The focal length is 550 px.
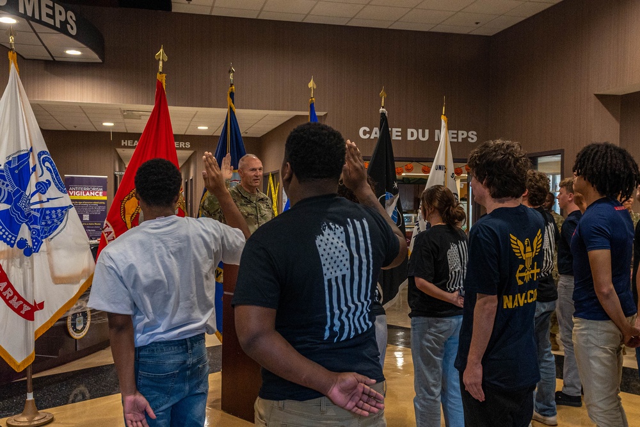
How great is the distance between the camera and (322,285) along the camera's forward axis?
124 cm

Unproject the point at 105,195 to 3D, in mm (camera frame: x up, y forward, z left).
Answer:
(317, 9664, 3792)

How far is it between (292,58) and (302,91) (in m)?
0.42

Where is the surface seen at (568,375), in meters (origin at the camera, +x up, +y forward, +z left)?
(-1.14, 3.83, -1.74)

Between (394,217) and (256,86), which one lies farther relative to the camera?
(256,86)

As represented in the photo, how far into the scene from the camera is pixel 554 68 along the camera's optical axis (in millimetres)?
6293

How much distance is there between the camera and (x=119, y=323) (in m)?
1.75

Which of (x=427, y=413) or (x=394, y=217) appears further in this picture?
(x=394, y=217)

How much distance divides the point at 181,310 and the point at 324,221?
2.68 ft

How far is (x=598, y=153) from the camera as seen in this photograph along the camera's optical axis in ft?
7.80

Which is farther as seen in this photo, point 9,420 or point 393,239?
point 9,420

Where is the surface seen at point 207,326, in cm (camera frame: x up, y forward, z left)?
(-41, 200, 41)

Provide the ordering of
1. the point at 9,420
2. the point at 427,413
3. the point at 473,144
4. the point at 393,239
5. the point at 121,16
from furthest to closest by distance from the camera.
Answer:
the point at 473,144, the point at 121,16, the point at 9,420, the point at 427,413, the point at 393,239

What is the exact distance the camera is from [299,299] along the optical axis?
1.24 m

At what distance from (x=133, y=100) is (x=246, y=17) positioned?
167 cm

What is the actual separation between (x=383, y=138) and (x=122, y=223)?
2146 mm

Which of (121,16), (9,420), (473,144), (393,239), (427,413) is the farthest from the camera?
(473,144)

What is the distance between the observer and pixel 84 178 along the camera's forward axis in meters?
9.39

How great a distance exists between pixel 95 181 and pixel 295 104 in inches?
179

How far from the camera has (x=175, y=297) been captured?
184 cm

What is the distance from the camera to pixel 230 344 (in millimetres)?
3502

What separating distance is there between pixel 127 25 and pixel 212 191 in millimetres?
5043

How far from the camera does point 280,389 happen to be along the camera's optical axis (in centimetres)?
126
